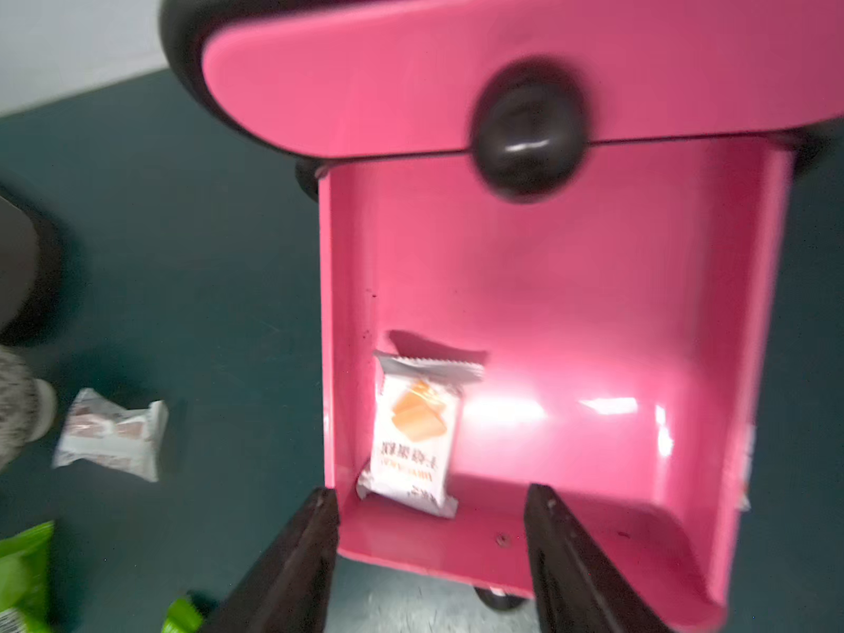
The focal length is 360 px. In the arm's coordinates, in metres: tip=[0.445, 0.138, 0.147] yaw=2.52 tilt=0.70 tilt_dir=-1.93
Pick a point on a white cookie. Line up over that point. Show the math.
White cookie: pixel (413, 433)
Where the gripper would land: (458, 453)
Gap right in the image ≈ -0.021 m
Gap up in the image ≈ 0.010 m
Image right, in the arm's axes = (cos(yaw), sin(yaw)) = (cos(2.52), sin(2.52)) = (-0.813, 0.582)
Image up, in the arm's axes = (-sin(yaw), cos(yaw)) = (-0.582, -0.813)
Move = gap right · image right + gap up · image up = -0.021 · (-0.813, 0.582) + 0.010 · (-0.582, -0.813) = (0.011, -0.020) m
New position = tip + move = (0.445, 0.138) + (0.011, -0.020) = (0.456, 0.118) m
Length of the move = √(0.011² + (-0.020)²) = 0.023 m
Already lined up (within 0.02 m)? 0.023 ≥ 0.02, so no
